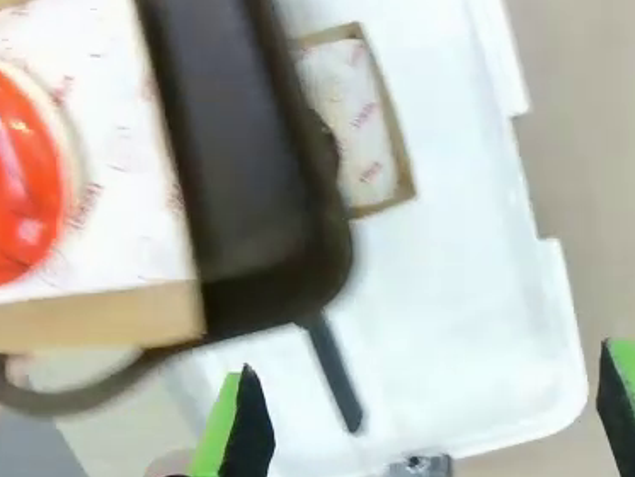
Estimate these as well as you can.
Check whether the distance from the camera to the spot at pixel (479, 142) exceeds 20 inches. Answer: No.
hey which is further back, the spot at pixel (125, 222) or the spot at pixel (632, 298)
Use a full sentence. Answer: Seen from the camera, of the spot at pixel (125, 222) and the spot at pixel (632, 298) the further one is the spot at pixel (632, 298).
What is the depth value of the spot at pixel (540, 29) (inches)? Use a full sentence. Answer: The camera is separated from the spot at pixel (540, 29) by 15.7 inches.
